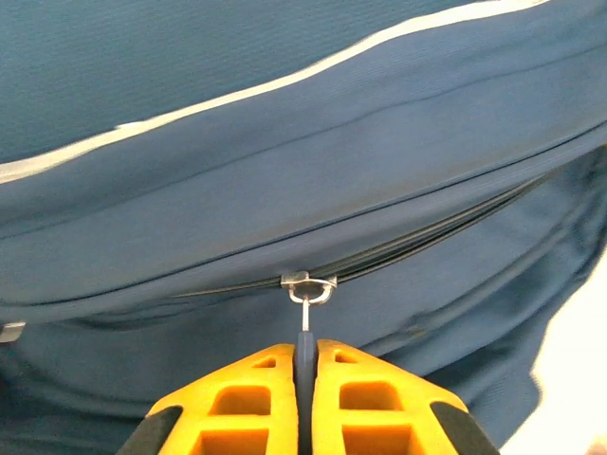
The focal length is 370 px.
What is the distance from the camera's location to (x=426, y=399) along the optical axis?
63mm

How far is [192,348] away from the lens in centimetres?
13.0

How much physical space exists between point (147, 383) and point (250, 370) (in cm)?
7.4

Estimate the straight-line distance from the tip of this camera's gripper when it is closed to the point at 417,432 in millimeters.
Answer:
43

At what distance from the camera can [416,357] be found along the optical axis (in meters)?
0.155

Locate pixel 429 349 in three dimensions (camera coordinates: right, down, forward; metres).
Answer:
(0.055, 0.053, 0.158)

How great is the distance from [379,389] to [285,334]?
6.5 cm

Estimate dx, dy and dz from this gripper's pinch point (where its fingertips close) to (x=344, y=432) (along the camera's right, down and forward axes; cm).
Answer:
(0.6, -0.2, -3.6)

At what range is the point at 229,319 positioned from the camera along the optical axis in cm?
13.1

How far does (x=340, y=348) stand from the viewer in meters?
0.085

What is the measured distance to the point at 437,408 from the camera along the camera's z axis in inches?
2.39

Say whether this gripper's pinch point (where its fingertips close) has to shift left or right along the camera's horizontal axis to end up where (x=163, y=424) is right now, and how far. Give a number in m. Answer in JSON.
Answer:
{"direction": "left", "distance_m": 0.022}

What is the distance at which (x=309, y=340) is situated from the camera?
3.13 inches

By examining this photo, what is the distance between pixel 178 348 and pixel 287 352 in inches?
2.46

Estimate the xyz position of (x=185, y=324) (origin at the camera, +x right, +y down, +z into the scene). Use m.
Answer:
(-0.040, 0.035, 0.131)

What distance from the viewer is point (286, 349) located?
3.37 inches

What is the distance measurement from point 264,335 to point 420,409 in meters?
0.079

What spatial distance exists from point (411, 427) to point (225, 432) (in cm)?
2.9

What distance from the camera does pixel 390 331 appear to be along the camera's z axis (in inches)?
5.74

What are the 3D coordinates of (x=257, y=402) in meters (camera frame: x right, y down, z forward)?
(-0.008, 0.035, 0.072)
